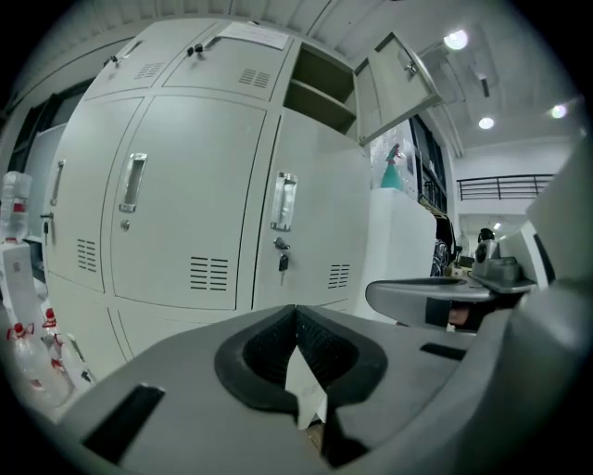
Estimate the distance from the camera to the surface at x=255, y=148. In cm, please. Roughly is fine. ~23 cm.
If I'm looking through this camera, how far away is the surface at x=399, y=225? In cm, please. Roughly is fine. ~35 cm.
Between the surface at x=279, y=243 and the surface at x=255, y=148, how far is it? In cm, please. Roughly is fine. ~18 cm.
The surface at x=238, y=126 or the surface at x=391, y=261, which one's closer? The surface at x=238, y=126.
How far into the scene is the surface at x=279, y=243, counting from the camera? In cm, please. Roughly is fine. ~25 cm.
